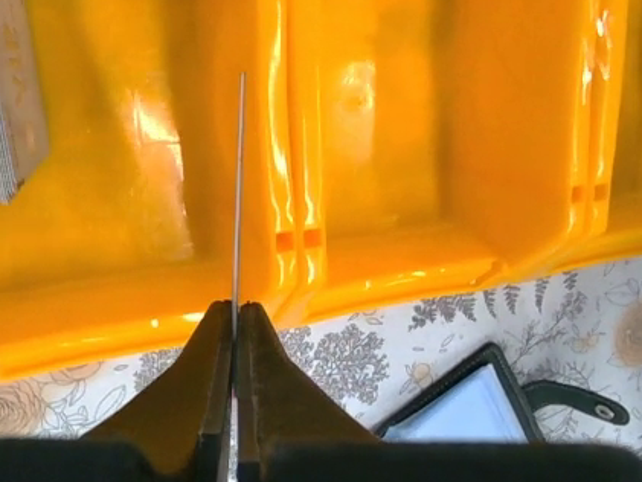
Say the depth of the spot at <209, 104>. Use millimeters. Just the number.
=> 270
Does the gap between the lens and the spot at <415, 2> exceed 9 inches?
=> yes
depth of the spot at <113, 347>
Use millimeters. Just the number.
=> 244
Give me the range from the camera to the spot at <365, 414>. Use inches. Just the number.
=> 14.1
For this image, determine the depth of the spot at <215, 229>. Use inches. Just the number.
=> 11.4
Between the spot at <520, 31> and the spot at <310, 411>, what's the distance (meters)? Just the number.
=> 0.231
